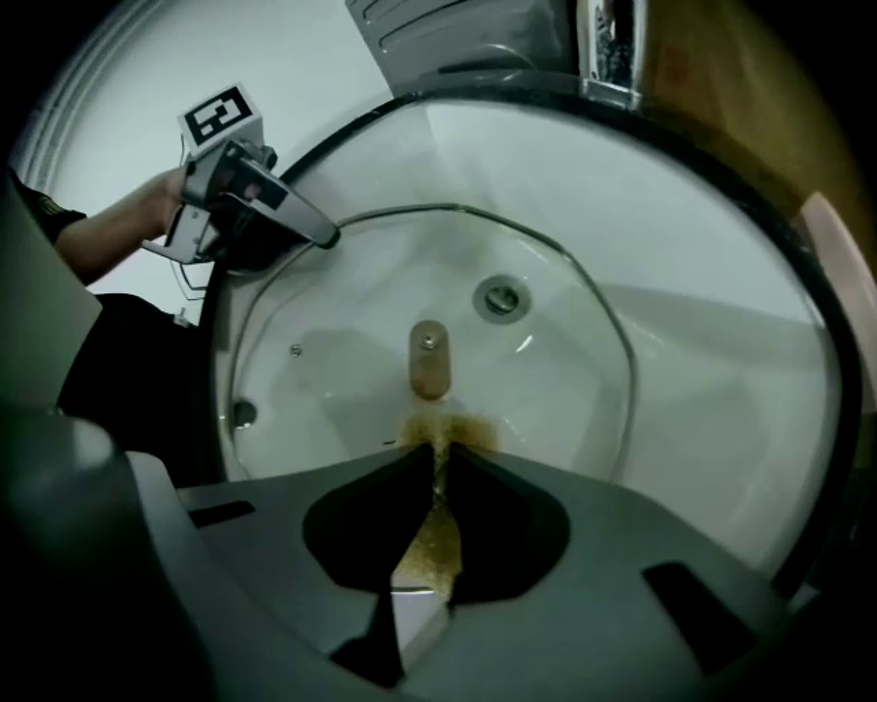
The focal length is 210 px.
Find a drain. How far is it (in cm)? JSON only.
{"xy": [500, 298], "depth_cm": 21.0}
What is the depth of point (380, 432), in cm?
17.1
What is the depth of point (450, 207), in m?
0.244
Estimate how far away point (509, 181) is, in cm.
17.3
